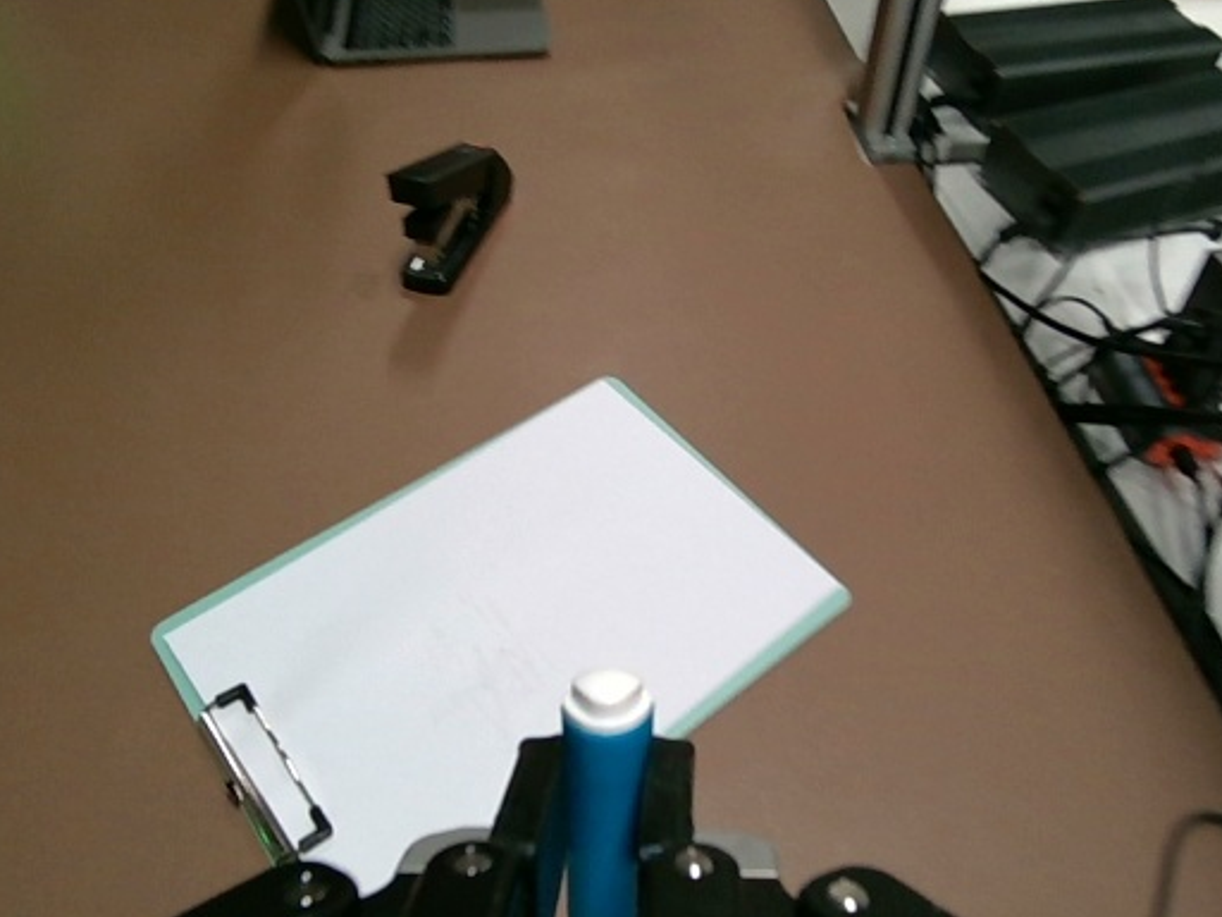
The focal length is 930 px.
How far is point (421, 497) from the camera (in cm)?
54.6
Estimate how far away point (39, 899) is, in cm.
40.1
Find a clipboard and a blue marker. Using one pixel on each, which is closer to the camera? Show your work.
Clipboard: at (366, 681), depth ≈ 46.8 cm
Blue marker: at (609, 710), depth ≈ 14.6 cm
Comparison: 14.6 < 46.8
Answer: blue marker
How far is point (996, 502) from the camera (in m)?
0.56
